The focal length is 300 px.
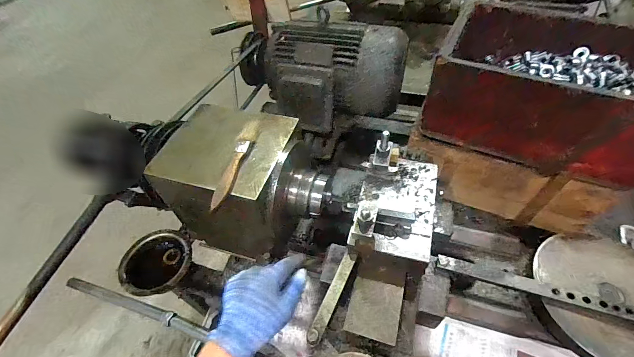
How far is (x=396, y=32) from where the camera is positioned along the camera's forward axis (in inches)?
24.79

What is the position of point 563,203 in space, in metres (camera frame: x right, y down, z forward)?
(0.450, 0.045, 0.556)

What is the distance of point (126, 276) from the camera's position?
1.896 ft

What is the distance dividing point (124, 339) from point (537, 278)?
1.464 meters

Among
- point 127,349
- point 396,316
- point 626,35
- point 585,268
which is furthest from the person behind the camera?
point 127,349

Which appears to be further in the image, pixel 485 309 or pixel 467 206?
pixel 467 206

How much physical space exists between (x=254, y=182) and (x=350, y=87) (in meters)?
0.353

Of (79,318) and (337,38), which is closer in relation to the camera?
(337,38)

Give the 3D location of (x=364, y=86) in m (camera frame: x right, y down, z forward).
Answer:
(0.099, -0.192, 0.634)

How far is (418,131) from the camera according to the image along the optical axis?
601 mm

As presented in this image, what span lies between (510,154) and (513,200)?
12.4 cm

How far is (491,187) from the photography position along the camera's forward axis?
23.66 inches

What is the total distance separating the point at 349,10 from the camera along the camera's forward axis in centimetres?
127.4

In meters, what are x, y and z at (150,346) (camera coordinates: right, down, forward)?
(-0.666, 0.674, 1.219)

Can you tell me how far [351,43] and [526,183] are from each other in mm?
431

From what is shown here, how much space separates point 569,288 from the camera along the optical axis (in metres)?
0.424

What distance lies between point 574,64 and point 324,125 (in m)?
0.456

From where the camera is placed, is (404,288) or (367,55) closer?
(404,288)

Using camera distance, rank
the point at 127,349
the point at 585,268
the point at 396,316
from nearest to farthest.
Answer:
1. the point at 396,316
2. the point at 585,268
3. the point at 127,349

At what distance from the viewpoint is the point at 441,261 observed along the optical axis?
448mm

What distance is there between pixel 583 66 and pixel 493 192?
0.854ft

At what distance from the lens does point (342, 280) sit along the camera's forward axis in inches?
16.49

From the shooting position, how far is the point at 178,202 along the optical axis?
1.491 feet
